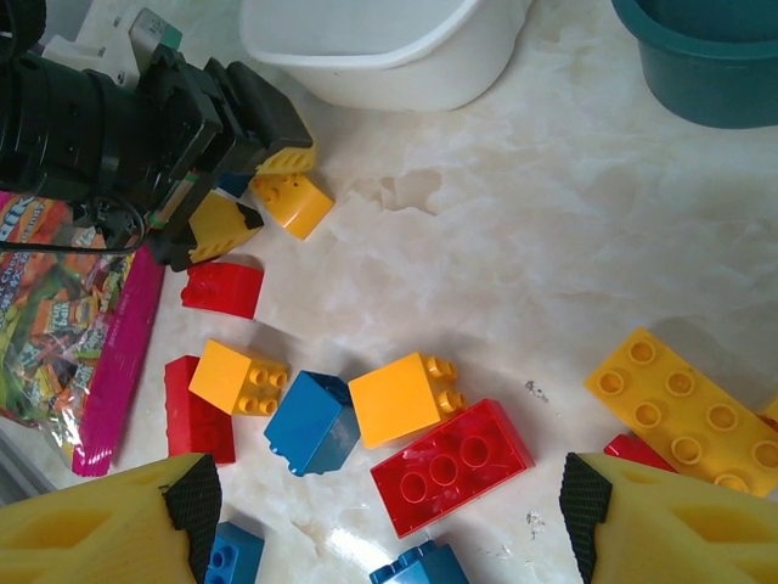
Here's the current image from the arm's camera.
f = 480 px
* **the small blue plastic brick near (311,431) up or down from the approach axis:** Down.
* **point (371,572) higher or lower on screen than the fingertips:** Lower.
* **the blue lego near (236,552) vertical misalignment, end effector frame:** 15.3 cm down.
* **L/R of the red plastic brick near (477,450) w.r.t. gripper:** Right.
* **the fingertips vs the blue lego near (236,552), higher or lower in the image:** Higher.
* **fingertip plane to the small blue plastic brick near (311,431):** 10.7 cm.
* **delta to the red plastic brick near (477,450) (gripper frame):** 3.6 cm right, 7.1 cm down, 8.1 cm forward.
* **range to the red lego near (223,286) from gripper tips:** 23.5 cm.
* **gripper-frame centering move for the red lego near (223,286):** 10.4 cm left, 5.2 cm down.
